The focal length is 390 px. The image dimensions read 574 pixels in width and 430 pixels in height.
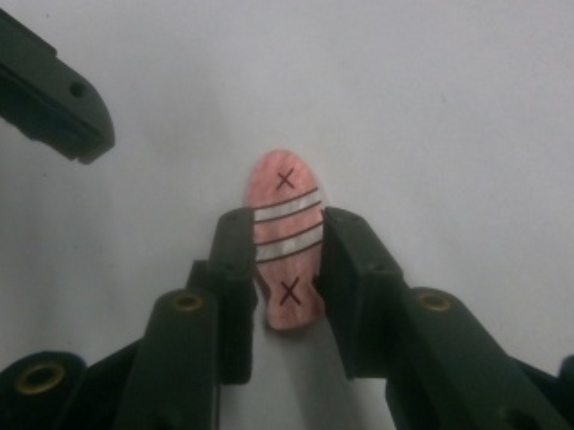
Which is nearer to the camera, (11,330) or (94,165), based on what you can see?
(11,330)

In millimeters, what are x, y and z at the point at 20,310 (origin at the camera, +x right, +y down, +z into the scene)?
(-77, 28, 107)

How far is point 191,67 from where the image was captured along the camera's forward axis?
0.152 meters

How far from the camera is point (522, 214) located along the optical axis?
0.132 metres

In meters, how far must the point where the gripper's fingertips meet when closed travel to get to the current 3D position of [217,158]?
0.041

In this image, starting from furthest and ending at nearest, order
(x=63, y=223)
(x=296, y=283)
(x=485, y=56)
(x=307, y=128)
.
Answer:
1. (x=485, y=56)
2. (x=307, y=128)
3. (x=63, y=223)
4. (x=296, y=283)

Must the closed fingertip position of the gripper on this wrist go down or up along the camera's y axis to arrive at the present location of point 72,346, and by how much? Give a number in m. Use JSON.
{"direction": "down", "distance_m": 0.030}

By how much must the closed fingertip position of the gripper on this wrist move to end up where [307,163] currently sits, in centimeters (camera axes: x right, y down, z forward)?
(0.8, -2.4, 2.3)

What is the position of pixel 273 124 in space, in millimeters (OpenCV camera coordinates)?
(-5, -33, 142)

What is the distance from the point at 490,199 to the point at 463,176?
0.011 m

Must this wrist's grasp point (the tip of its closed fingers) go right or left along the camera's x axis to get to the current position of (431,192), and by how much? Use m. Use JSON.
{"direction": "right", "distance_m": 0.048}

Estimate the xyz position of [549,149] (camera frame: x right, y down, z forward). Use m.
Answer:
(0.092, -0.023, 0.145)

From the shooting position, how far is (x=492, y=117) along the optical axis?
15.0 cm

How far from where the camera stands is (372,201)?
0.131 meters

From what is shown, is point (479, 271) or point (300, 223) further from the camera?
point (479, 271)

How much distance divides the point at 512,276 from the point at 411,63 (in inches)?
3.52

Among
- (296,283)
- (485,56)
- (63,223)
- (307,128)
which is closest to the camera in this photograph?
(296,283)

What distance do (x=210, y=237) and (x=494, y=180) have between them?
0.097 metres

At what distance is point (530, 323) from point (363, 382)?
5.1 cm

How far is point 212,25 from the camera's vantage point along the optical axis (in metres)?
0.162

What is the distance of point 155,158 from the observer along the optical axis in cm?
13.2

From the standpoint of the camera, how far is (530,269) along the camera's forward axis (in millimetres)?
123

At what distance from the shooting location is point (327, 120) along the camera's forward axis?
144 millimetres

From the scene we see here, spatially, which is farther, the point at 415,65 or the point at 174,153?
the point at 415,65

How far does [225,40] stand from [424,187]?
0.098 m

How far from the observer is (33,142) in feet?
0.430
